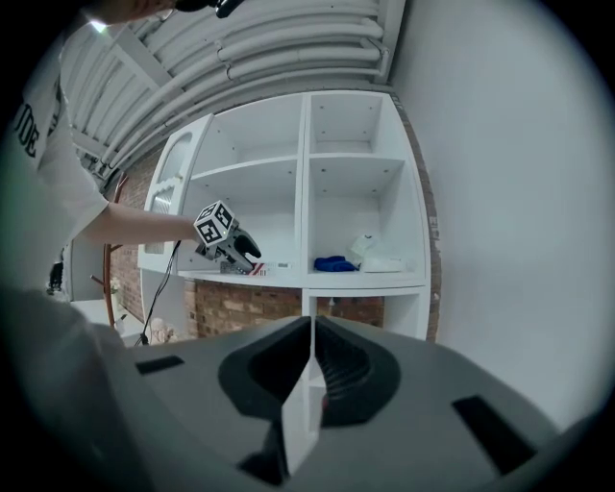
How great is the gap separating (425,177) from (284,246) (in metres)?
0.80

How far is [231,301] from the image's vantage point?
63.6cm

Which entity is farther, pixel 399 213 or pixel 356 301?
pixel 356 301

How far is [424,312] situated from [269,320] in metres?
0.60

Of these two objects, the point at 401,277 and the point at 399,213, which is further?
the point at 399,213

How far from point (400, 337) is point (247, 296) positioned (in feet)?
2.29

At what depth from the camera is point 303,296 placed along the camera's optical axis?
1.005ft

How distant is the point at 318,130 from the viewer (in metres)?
0.54

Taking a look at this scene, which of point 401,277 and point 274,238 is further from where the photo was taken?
point 274,238

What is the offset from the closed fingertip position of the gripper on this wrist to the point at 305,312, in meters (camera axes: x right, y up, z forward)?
(-0.009, -0.098, 0.194)

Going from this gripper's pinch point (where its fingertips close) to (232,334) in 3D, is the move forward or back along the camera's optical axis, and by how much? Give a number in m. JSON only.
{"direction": "back", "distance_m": 0.041}

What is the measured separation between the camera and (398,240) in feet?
1.27

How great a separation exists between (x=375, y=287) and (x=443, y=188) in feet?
2.10

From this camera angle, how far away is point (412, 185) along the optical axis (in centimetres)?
30.4

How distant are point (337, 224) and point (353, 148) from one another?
1.235ft

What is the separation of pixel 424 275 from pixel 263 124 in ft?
2.55

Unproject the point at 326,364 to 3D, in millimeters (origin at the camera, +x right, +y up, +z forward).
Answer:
(10, -88, 88)

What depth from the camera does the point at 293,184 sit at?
0.47 m

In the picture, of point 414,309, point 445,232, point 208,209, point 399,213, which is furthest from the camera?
point 445,232

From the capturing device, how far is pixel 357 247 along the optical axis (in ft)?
1.37

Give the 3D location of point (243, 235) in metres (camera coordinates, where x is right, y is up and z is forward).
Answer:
(-0.205, 0.024, 0.408)

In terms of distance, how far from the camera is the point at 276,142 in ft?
2.02

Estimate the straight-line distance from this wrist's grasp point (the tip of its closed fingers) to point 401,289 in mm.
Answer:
276

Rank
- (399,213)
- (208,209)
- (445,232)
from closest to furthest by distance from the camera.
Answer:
(208,209), (399,213), (445,232)

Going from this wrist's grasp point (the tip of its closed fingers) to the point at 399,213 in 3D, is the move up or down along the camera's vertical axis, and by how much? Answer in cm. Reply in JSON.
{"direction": "up", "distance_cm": 14.1}

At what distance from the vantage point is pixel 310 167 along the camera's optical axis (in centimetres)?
35.5

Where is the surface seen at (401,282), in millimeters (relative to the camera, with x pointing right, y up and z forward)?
(198, -85, 290)
